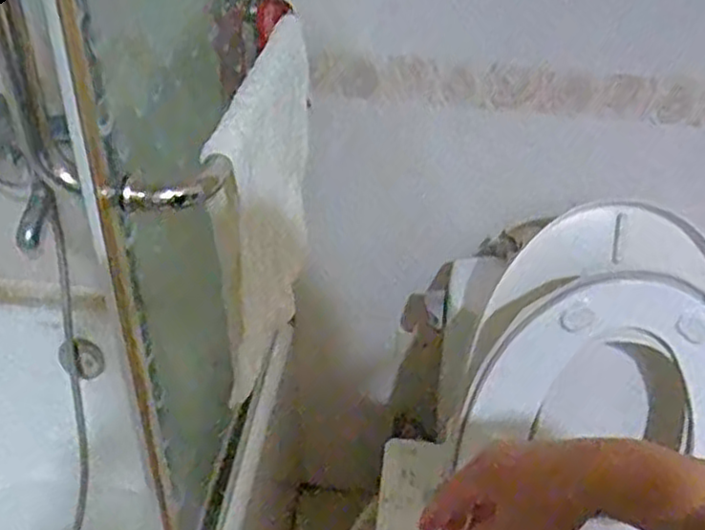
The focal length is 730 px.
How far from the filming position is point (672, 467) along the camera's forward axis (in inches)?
17.09

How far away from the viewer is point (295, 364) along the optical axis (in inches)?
60.58

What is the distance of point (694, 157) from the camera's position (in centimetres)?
106.5

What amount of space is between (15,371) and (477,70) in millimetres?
1018

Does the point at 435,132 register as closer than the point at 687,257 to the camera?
No

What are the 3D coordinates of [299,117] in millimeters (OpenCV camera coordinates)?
(-64, -177, 874)

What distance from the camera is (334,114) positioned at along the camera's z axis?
1.143 meters

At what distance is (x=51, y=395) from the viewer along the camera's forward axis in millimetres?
1427

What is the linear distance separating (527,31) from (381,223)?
1.470ft

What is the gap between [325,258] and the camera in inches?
55.16

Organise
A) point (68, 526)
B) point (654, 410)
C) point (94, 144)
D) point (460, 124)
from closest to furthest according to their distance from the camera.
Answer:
point (94, 144) < point (654, 410) < point (460, 124) < point (68, 526)

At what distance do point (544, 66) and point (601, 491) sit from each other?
68.8cm

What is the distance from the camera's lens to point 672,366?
897 millimetres

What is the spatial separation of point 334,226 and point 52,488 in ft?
2.423

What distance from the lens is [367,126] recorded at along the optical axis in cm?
114.7

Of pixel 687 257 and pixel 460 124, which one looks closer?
pixel 687 257

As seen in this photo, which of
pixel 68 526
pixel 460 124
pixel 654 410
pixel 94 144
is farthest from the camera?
pixel 68 526

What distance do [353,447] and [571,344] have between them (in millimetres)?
721

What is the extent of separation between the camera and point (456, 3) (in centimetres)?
100.3

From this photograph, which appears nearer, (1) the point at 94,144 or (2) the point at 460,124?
(1) the point at 94,144

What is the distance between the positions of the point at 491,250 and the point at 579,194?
17.5cm

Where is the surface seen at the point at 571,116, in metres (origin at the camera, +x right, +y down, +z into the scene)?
(0.321, -0.218, 1.068)

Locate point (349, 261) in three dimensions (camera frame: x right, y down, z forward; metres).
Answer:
(-0.006, -0.006, 1.374)
